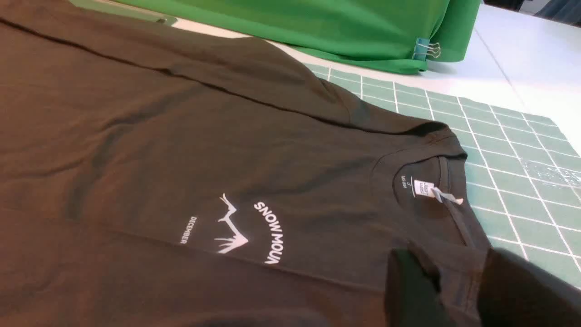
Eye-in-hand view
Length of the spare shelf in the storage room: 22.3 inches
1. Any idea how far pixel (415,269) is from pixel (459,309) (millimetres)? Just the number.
242
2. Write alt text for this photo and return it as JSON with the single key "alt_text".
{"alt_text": "A dark brown shirt with a white mountain print laid out on a surface with a grid pattern, with green fabric behind it."}
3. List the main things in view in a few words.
Dark brown shirt, grid-patterned surface, green fabric, clip, dark gripper fingers
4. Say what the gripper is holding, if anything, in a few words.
Nothing
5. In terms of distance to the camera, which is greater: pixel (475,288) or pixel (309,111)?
pixel (309,111)
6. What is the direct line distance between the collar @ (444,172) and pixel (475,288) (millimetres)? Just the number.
151
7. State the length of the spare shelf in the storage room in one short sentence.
The spare shelf in the storage room is 22.3 inches long.
